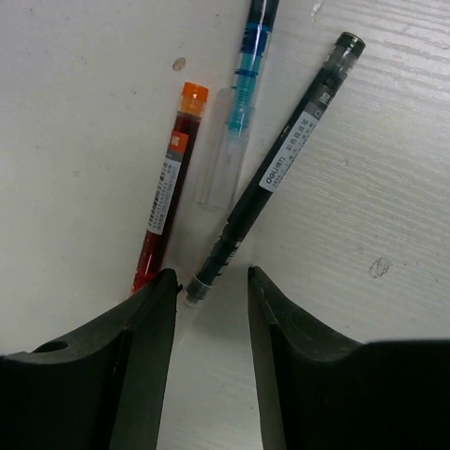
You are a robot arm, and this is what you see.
From the fingertips, the distance to the blue pen at (x=234, y=102) comes to 6.7cm.
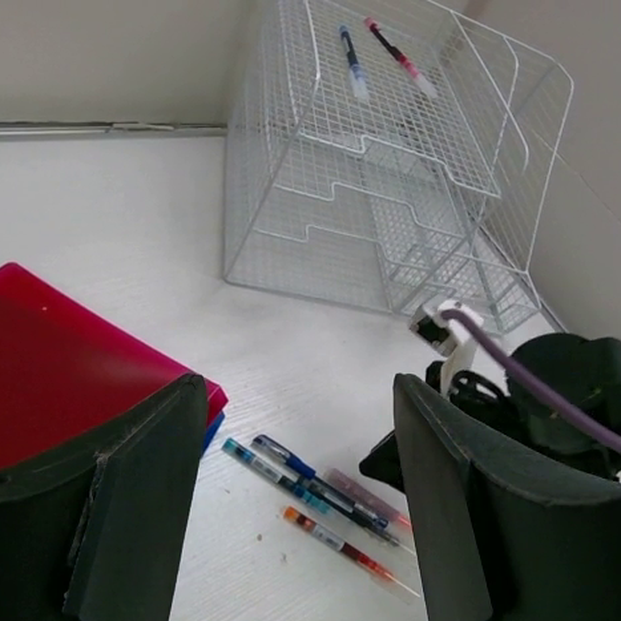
From the fingertips, the distance to the red notebook at (x=5, y=371) comes to 36.7cm.
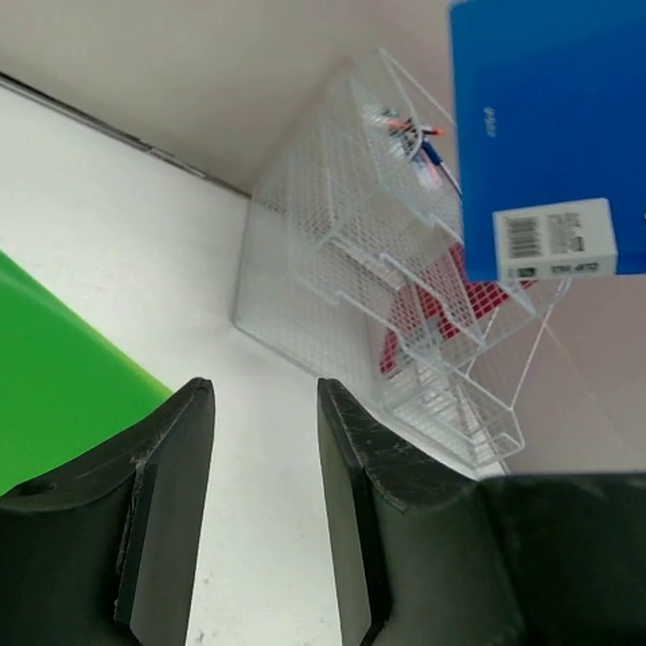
From the fingertips, the distance to the organizer at (x=322, y=209) comes to 38.4cm.
